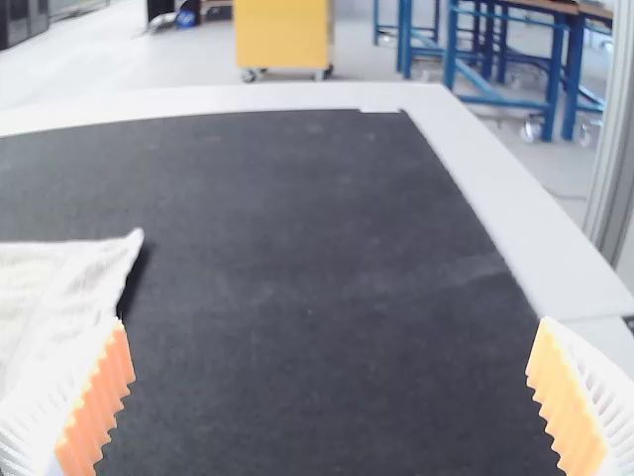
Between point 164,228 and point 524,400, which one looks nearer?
point 524,400

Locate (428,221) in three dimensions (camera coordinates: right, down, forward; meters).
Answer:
(0.107, -0.029, 0.557)

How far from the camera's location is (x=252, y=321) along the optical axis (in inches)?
16.32

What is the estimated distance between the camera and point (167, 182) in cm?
64.0

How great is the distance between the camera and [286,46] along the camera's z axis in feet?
12.578

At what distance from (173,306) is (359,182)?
0.293m

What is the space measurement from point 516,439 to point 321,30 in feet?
12.655

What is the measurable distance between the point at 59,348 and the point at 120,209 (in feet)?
0.791

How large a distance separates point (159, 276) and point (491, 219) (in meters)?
0.345

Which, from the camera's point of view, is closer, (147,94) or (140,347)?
(140,347)

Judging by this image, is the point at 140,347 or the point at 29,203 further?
the point at 29,203

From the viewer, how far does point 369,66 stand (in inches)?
174.96

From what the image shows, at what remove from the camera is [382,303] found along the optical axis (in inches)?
17.18

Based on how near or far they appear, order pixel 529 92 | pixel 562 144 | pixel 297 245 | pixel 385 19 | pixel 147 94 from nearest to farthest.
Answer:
1. pixel 297 245
2. pixel 147 94
3. pixel 562 144
4. pixel 529 92
5. pixel 385 19

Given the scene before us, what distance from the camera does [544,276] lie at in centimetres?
47.0

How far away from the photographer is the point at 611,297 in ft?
1.440

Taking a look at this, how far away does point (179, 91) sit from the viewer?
40.56 inches

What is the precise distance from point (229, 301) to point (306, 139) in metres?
0.389

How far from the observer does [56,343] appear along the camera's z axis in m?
0.375

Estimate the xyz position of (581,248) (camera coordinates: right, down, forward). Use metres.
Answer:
(0.270, -0.002, 0.516)

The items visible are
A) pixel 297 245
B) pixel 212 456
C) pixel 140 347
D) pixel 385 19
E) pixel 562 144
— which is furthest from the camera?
pixel 385 19

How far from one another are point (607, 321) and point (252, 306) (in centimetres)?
30.4

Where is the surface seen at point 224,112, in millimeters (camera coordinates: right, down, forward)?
(-169, -232, 886)
